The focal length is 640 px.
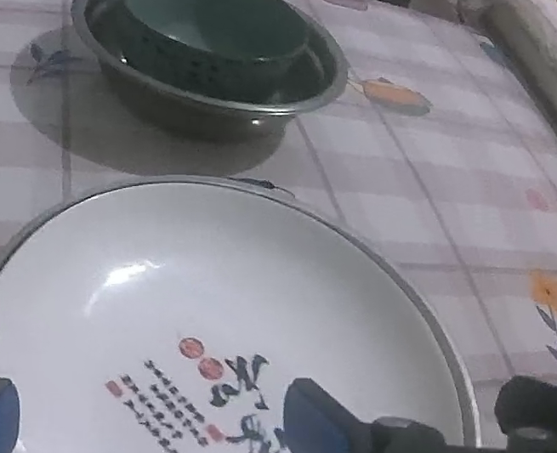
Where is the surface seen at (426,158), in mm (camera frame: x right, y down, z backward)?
(105, -47, -438)

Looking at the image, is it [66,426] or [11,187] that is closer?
[66,426]

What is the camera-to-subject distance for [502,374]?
0.314 m

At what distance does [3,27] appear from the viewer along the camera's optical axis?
0.387 meters

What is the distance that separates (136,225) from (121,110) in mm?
129

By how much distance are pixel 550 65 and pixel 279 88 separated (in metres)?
0.420

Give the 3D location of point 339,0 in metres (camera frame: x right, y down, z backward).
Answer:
(0.068, -0.224, -0.607)

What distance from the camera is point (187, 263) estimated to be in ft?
0.877

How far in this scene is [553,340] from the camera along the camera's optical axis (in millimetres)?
348

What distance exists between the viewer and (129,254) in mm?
252

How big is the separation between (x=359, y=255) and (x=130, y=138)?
14.6cm

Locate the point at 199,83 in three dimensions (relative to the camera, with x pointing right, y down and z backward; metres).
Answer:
(-0.040, -0.076, -0.329)

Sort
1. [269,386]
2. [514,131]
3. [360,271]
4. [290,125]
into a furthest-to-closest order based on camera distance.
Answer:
[514,131]
[290,125]
[360,271]
[269,386]

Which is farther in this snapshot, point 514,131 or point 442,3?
point 442,3

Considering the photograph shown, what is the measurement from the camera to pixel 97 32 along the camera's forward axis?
0.333 metres

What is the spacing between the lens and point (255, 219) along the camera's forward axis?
0.926ft

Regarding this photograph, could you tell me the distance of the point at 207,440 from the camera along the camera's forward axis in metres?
0.222

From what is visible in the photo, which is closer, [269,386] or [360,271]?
[269,386]

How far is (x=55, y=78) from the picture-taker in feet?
1.189

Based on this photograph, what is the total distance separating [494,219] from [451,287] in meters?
0.091

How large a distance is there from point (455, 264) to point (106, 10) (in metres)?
0.253

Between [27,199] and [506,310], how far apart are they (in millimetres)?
269

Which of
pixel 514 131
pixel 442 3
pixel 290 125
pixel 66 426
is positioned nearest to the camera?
pixel 66 426
